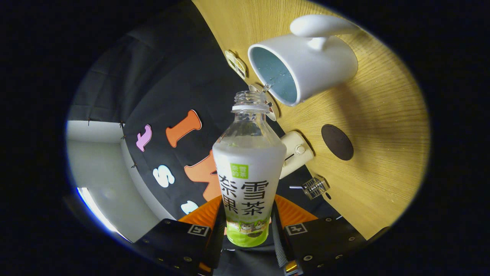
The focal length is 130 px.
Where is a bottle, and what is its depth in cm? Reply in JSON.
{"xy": [249, 148], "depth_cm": 7.8}
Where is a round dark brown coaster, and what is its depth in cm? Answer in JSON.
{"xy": [335, 139], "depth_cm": 24.4}
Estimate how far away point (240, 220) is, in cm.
9.6
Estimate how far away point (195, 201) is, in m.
0.756
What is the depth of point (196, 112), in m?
0.712
